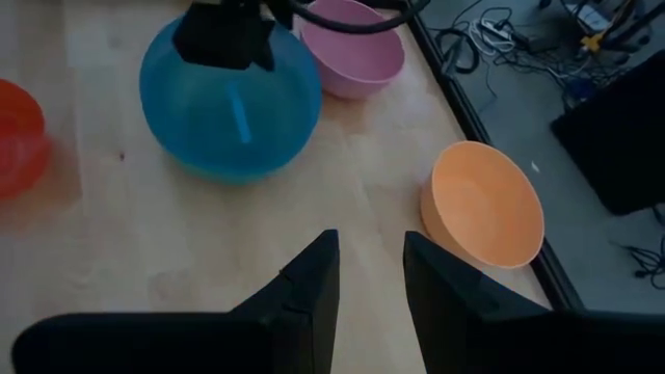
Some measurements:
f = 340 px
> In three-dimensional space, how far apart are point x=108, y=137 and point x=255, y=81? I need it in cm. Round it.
17
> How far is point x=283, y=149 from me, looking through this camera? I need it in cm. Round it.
34
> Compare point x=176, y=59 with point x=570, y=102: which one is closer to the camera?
point x=176, y=59
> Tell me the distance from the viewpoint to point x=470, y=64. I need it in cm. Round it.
194
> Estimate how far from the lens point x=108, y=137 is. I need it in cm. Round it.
36
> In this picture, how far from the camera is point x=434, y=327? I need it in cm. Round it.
8
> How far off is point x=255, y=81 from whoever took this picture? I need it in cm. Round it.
35
